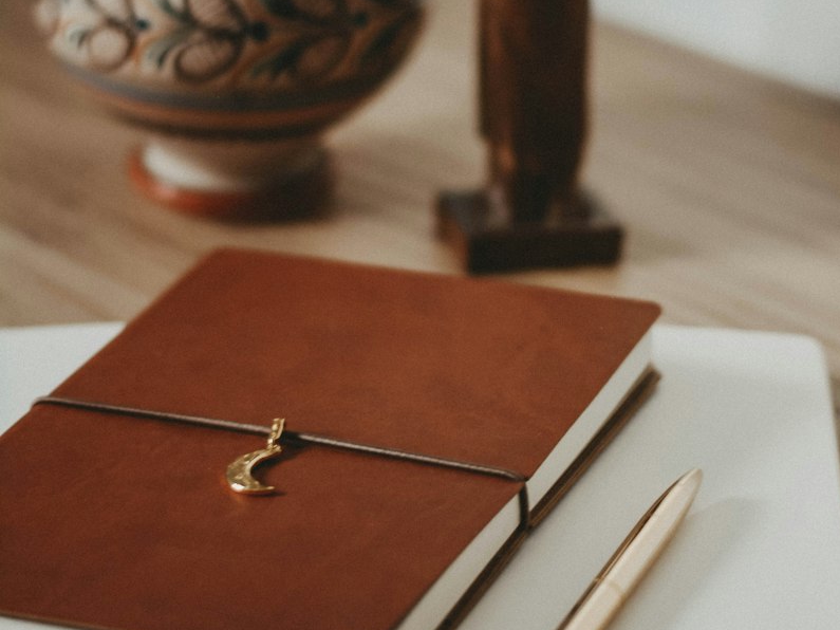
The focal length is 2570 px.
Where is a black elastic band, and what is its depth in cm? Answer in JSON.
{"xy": [304, 437], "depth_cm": 77.1}
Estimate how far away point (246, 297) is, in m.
0.847
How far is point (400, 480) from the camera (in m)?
0.756
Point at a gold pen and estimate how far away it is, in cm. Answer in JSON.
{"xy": [596, 607], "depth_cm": 73.1}
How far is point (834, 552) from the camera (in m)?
0.770
